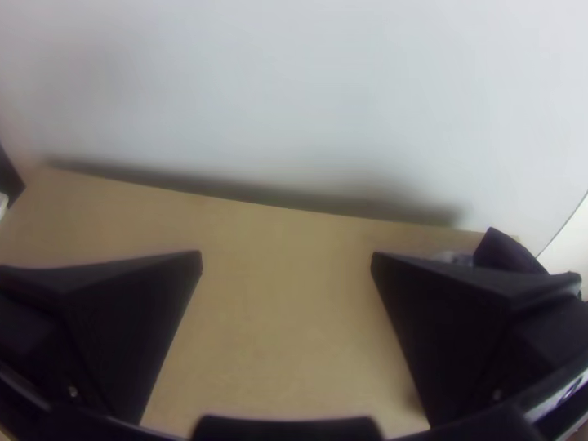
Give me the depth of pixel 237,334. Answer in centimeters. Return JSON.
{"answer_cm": 34.2}
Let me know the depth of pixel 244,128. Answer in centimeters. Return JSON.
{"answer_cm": 51.8}
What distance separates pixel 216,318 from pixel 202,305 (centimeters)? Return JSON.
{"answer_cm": 2.9}
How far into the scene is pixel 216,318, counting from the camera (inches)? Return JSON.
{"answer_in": 14.0}
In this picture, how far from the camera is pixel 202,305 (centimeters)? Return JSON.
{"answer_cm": 36.6}
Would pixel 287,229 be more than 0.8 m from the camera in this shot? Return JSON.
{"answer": false}
